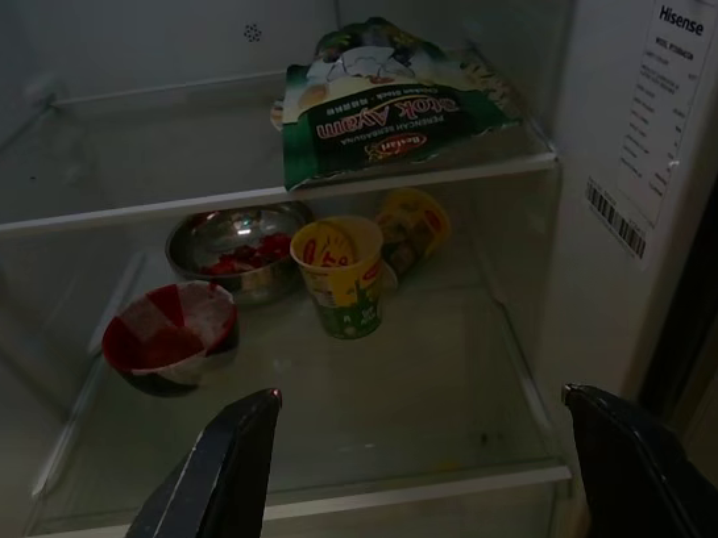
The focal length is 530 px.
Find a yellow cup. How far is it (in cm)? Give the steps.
Position in the image: (344, 292)
Edges: (303, 277), (381, 277)
Size in pixels = 381 - 303 = 78 px
Physical size ≈ 7.2 cm
Distance from the camera = focal length × physical size / size in pixels = 530 × 7.2 / 78 = 48.9 cm
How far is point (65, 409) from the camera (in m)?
0.501
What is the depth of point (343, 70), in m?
0.396
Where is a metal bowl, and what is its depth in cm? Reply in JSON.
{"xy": [200, 237], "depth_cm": 60.8}
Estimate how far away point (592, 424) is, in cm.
9.9
